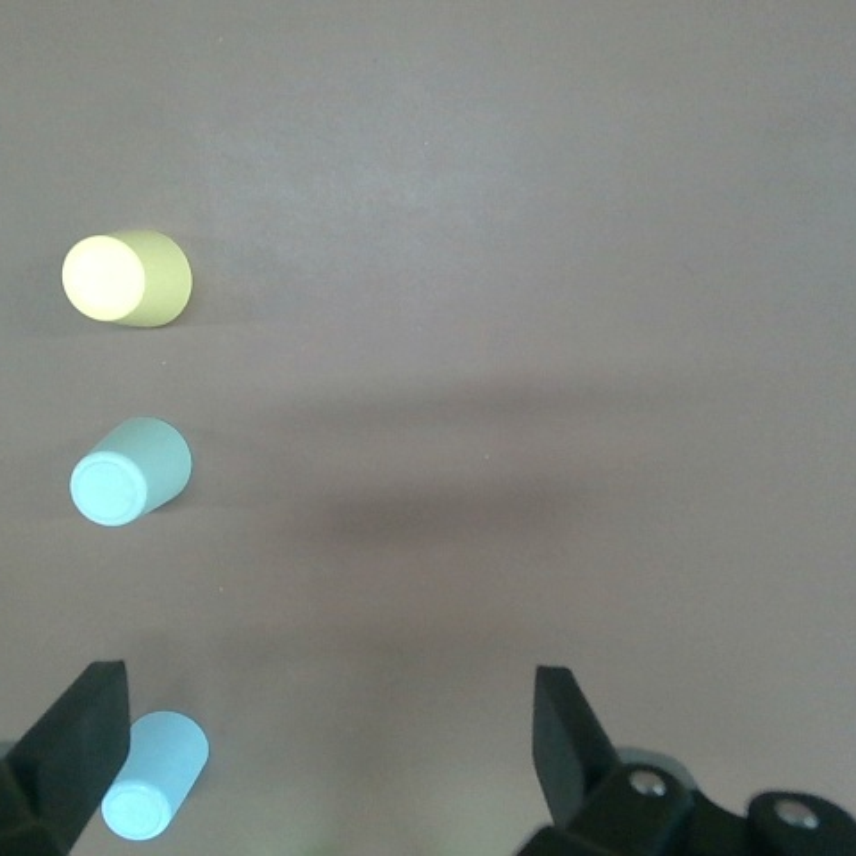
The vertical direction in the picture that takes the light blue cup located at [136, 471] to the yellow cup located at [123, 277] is up.
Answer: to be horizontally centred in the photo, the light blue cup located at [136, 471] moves right.
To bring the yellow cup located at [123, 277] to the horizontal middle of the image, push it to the right.
